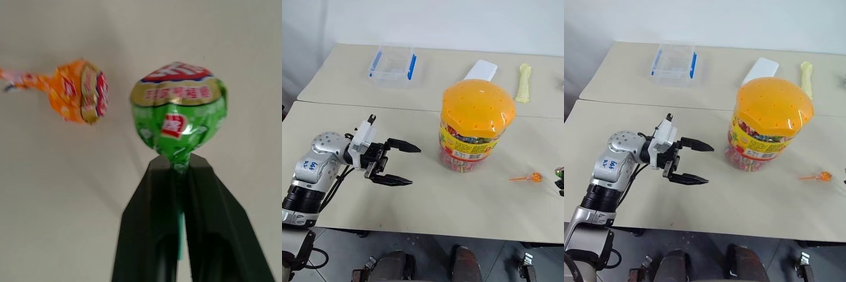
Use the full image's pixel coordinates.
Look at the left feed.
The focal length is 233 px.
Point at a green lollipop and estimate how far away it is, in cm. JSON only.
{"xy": [178, 114], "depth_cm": 6.8}
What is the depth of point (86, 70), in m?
0.113
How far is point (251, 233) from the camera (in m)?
0.062
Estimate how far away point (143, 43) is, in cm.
13.0
